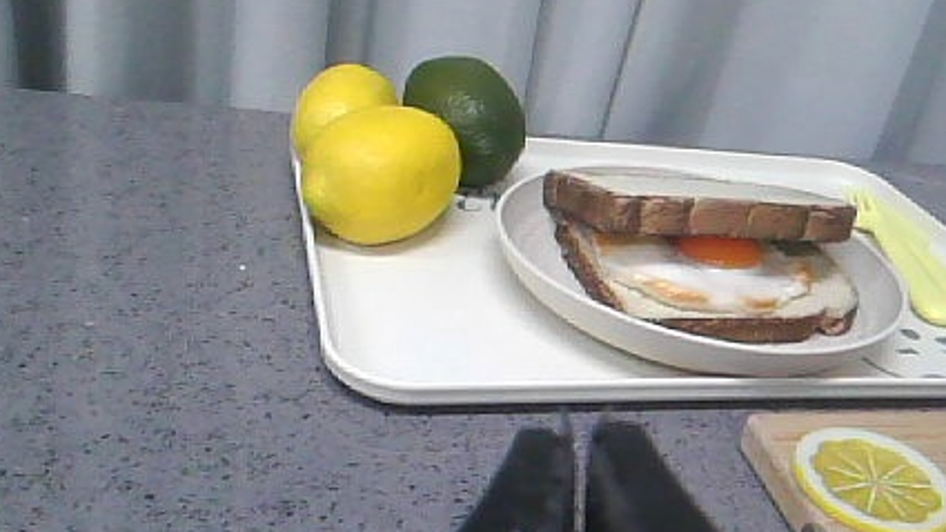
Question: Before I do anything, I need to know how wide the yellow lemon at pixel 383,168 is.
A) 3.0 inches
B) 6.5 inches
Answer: A

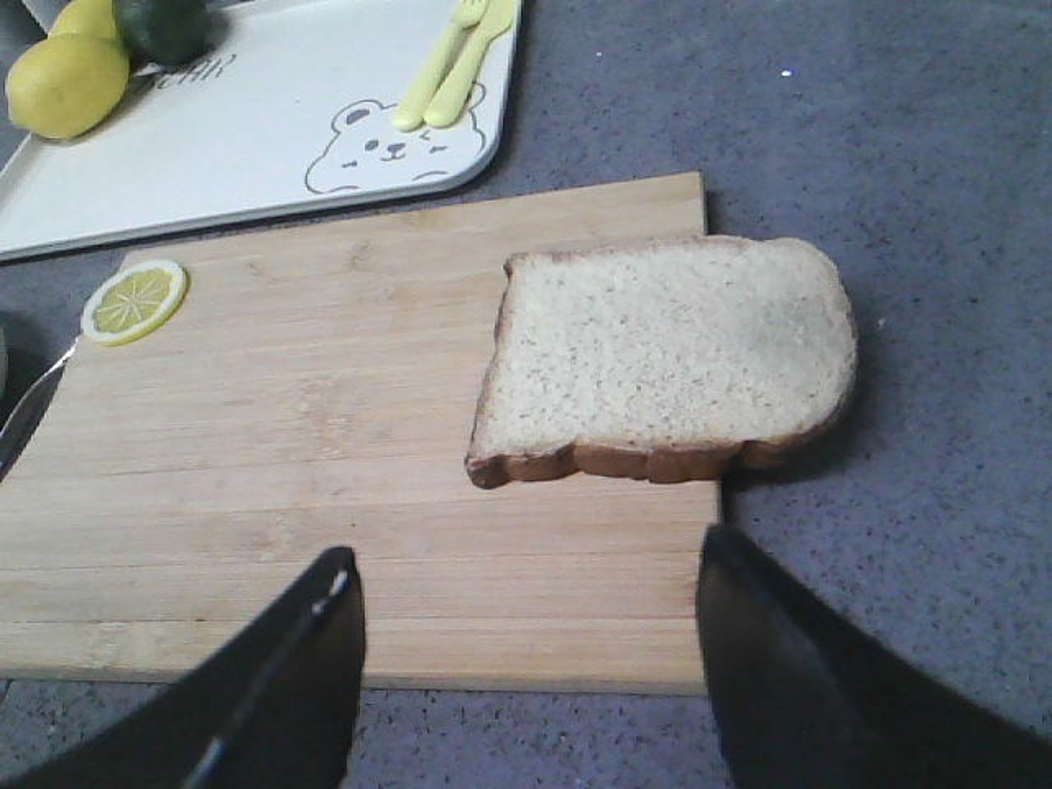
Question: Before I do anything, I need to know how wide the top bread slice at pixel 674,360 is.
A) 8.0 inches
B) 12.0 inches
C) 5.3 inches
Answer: C

